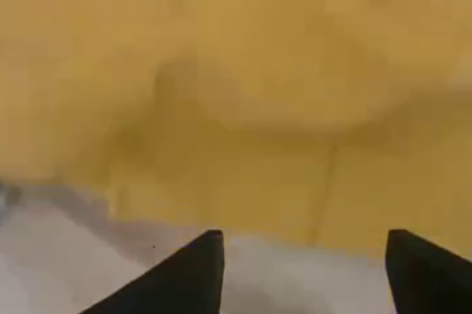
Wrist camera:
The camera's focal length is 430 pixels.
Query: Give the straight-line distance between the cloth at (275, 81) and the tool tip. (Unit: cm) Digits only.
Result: 13.0
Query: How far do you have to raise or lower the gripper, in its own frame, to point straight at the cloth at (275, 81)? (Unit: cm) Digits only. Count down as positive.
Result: -2.2
